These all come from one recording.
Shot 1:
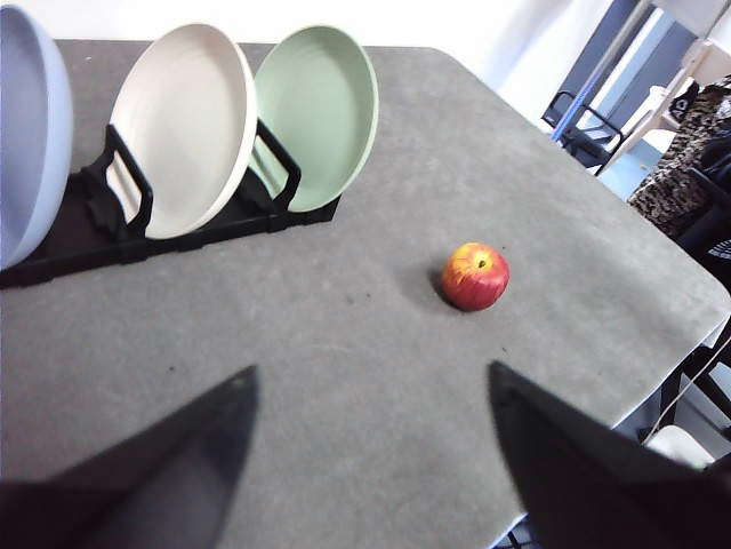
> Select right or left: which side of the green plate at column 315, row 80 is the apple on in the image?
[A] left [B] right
[B] right
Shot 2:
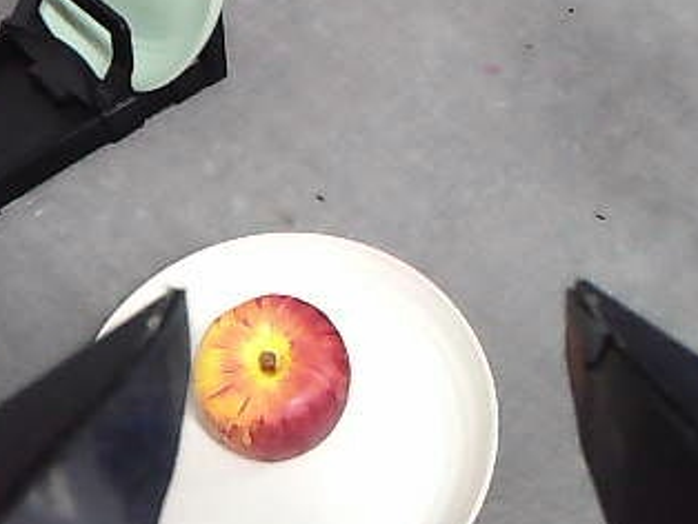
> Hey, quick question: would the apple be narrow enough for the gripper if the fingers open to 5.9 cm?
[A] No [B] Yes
[A] No
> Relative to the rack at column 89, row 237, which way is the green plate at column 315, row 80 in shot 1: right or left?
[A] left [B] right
[B] right
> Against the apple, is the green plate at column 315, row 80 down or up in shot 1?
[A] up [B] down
[A] up
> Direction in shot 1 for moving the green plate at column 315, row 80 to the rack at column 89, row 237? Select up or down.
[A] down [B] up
[A] down
